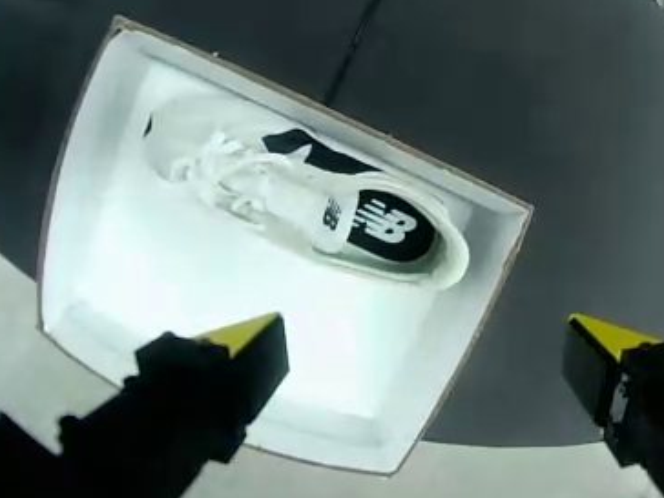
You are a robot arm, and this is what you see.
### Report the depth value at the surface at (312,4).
Depth: 32.5 cm.

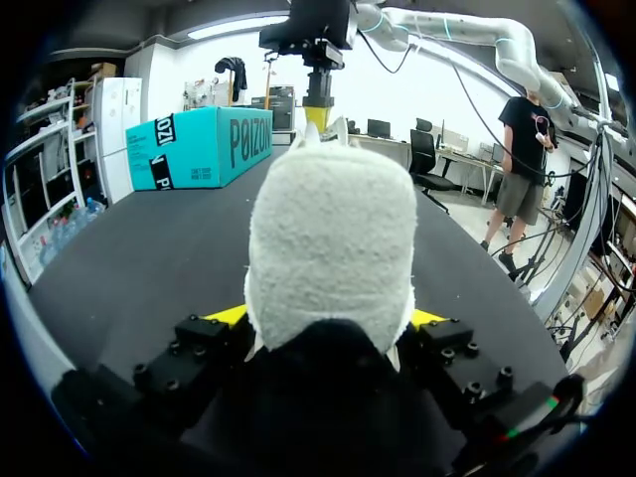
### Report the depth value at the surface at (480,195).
Depth: 334.4 cm.

